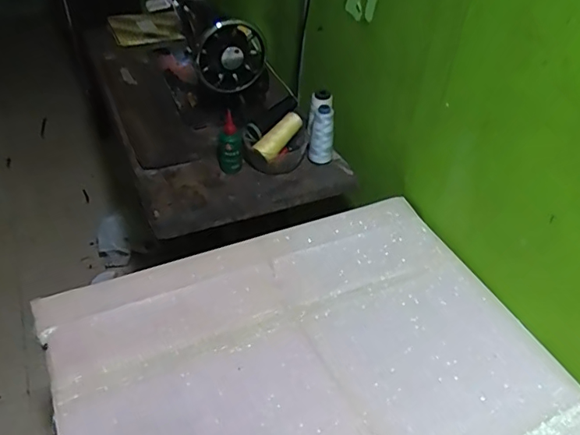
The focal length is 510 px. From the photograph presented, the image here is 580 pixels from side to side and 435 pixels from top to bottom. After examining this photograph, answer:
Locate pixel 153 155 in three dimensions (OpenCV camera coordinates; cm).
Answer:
(-28.9, -13.1, 108.3)

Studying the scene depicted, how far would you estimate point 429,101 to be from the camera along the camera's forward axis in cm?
81.7

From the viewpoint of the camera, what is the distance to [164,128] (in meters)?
1.05

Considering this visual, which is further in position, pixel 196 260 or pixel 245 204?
pixel 245 204

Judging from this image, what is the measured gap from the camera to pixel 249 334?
70.5cm

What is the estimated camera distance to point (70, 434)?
1.917ft

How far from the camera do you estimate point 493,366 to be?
0.68m

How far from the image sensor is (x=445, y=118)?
79.1 cm

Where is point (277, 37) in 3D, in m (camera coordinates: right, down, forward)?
(-0.033, -0.458, 1.307)

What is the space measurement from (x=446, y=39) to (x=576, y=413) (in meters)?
0.52

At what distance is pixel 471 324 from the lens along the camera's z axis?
2.394 ft

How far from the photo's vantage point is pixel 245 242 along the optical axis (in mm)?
830

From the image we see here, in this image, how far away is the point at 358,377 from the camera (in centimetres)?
66.0

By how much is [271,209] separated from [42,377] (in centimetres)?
95.9

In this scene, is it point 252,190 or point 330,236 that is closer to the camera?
point 330,236

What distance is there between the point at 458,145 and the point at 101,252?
1.40 metres

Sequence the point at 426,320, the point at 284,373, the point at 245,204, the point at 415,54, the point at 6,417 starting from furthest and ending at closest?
1. the point at 6,417
2. the point at 245,204
3. the point at 415,54
4. the point at 426,320
5. the point at 284,373

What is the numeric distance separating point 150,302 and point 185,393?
0.503 feet

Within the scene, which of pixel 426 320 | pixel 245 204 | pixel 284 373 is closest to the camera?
pixel 284 373

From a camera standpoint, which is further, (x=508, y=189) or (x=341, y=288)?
(x=341, y=288)

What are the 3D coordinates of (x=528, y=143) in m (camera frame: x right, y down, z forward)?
(0.304, -0.094, 0.651)

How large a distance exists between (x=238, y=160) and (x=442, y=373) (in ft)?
1.73

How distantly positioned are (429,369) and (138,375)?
374 mm
